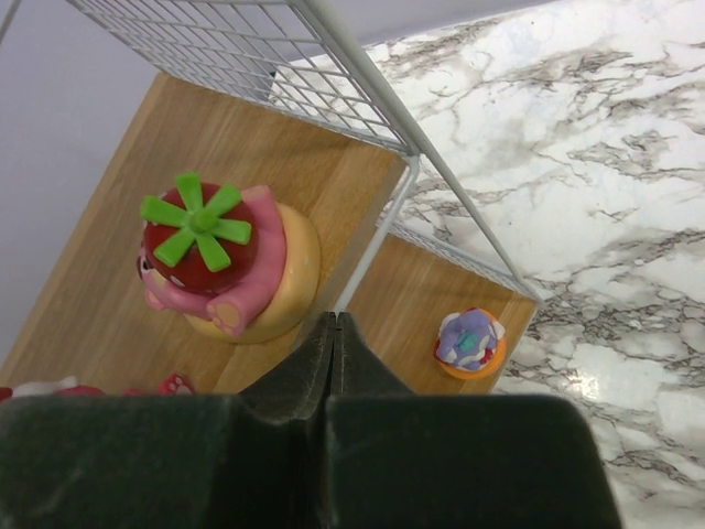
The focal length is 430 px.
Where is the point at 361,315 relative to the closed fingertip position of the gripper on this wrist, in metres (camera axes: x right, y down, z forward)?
(0.012, 0.027, 0.269)

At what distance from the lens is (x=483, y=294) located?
1.192 ft

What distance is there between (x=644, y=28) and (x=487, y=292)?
0.268 meters

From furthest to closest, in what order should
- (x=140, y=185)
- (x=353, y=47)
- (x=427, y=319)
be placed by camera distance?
(x=427, y=319)
(x=140, y=185)
(x=353, y=47)

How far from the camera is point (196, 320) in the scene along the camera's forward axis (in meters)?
0.142

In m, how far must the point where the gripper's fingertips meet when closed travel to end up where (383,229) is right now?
0.037

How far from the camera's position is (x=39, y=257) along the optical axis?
1.416ft

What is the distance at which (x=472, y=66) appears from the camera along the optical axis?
45.2 cm

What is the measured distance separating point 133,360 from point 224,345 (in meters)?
0.057

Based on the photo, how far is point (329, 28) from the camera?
10.2cm

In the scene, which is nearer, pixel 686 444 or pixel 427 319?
pixel 686 444

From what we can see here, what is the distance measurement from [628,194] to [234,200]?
33.8 cm

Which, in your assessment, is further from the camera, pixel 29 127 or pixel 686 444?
pixel 29 127

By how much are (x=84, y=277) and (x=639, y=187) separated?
393 mm

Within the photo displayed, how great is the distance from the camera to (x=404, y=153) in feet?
0.513

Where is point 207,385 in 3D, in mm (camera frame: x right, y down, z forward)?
(-56, 45, 164)

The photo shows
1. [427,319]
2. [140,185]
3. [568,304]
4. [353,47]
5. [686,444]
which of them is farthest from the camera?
[427,319]

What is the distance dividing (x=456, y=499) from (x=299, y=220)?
0.402ft

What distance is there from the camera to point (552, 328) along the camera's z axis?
341 millimetres

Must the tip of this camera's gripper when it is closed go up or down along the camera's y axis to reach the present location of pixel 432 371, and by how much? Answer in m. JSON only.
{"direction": "down", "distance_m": 0.070}

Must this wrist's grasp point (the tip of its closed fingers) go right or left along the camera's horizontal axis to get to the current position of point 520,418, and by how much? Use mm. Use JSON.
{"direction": "right", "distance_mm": 19}

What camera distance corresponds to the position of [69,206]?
1.480 ft

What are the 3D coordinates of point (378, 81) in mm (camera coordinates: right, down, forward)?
(6, -52, 120)

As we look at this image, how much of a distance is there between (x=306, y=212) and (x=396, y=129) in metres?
0.045

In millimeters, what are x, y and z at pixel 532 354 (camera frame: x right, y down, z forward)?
(141, 70, 343)

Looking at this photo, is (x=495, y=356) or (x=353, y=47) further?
(x=495, y=356)

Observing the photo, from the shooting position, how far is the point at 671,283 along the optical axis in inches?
12.16
